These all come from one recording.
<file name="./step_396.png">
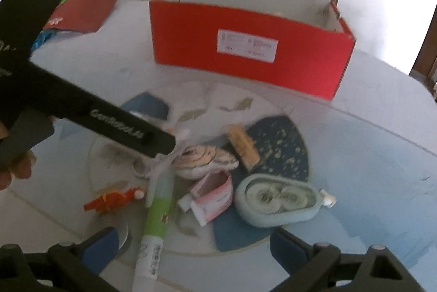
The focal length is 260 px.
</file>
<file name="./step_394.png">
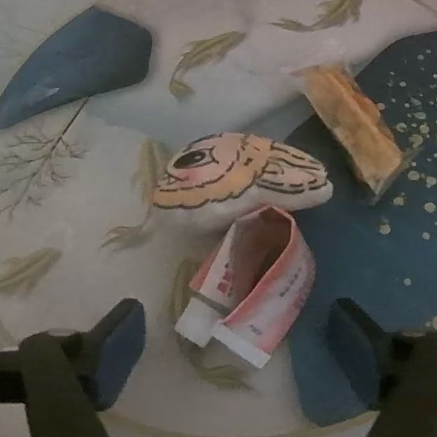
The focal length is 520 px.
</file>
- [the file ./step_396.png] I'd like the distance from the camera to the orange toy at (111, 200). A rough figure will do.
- 0.21 metres
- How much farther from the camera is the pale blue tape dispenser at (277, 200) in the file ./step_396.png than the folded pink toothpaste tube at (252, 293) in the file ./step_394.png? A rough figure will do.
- 0.07 metres
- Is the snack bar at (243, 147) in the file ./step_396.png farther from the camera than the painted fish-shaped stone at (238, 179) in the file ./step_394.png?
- yep
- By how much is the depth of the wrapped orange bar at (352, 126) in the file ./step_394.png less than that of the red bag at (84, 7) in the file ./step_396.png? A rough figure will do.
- 0.30 metres
